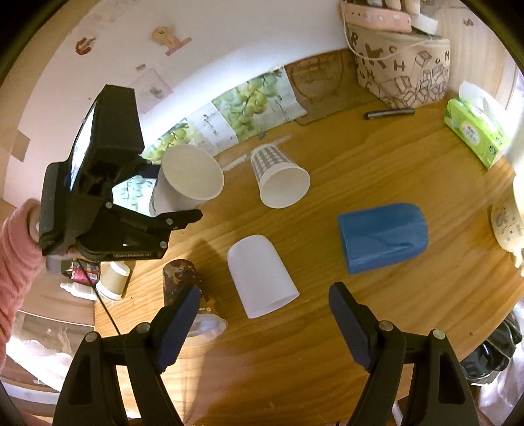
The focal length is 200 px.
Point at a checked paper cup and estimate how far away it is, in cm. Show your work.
Location: (278, 177)
Endpoints: (256, 181), (303, 168)
Apparent span = sqrt((303 - 256)^2 + (181 - 168)^2) = 49 px
Real span ≈ 6.4 cm
Depth = focal length * real span / apparent span = 200 * 6.4 / 49 = 26.1 cm
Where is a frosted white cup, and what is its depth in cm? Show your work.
Location: (262, 275)
Endpoints: (235, 286), (282, 262)
Apparent span = sqrt((282 - 235)^2 + (286 - 262)^2) = 53 px
Real span ≈ 6.4 cm
Depth = focal length * real span / apparent span = 200 * 6.4 / 53 = 24.2 cm
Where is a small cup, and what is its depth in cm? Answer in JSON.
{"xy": [113, 281], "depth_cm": 35.4}
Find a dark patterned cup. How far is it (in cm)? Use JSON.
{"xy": [178, 279], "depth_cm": 26.0}
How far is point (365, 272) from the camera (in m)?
0.228
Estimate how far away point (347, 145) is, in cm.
30.0
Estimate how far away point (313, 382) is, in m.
0.201
